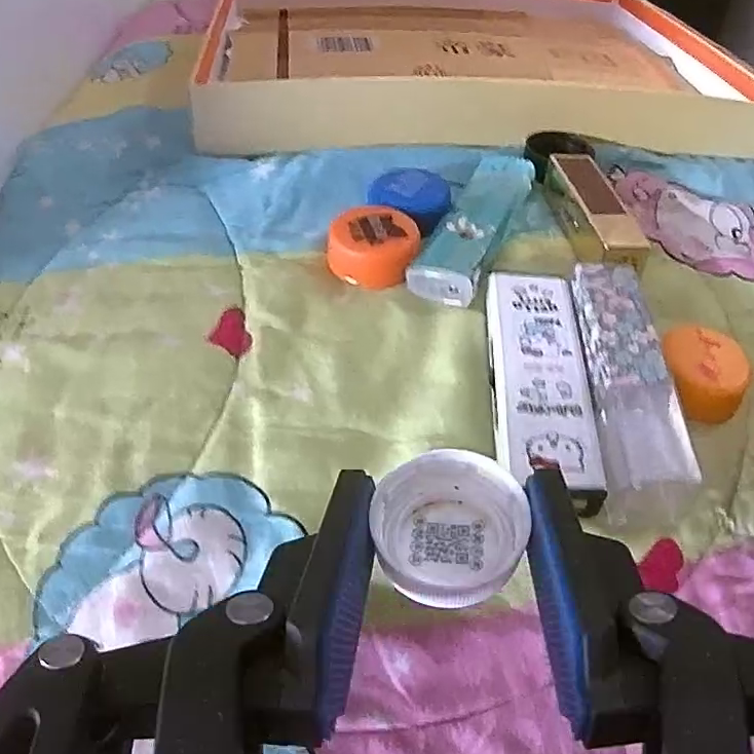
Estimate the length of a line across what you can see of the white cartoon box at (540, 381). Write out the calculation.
Actual span ≈ 2.6 cm
Endpoints: (493, 386), (587, 378)
Apparent span = √((587 - 493)² + (386 - 378)²) = 94 px
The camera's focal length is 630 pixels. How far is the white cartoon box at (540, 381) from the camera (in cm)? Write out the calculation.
Depth = focal length × actual span / apparent span = 630 × 2.6 / 94 = 17.4 cm
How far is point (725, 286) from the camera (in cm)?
21.8
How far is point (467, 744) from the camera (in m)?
0.103
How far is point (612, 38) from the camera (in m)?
0.421
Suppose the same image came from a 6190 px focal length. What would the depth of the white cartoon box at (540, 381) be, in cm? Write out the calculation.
Depth = focal length × actual span / apparent span = 6190 × 2.6 / 94 = 171.2 cm
